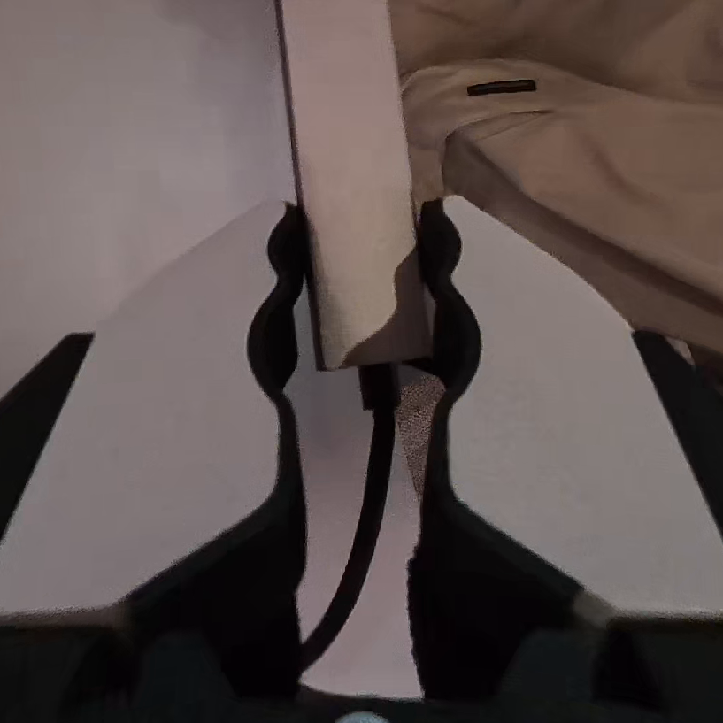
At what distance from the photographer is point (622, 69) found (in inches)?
14.97

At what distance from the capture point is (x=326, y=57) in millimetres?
123

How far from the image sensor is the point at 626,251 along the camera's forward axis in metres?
0.380

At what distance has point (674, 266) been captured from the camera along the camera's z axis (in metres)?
0.362

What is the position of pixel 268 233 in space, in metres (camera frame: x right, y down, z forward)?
(-0.015, -0.022, 0.113)

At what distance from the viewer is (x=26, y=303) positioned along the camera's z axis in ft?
0.959

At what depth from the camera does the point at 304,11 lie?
0.122m

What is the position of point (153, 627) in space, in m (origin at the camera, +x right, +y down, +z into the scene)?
(-0.018, 0.022, 0.067)

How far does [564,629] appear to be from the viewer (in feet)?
0.219

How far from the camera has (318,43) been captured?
123 mm

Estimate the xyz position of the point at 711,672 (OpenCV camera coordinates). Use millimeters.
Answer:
(28, 24, 61)

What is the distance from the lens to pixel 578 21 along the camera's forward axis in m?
0.383
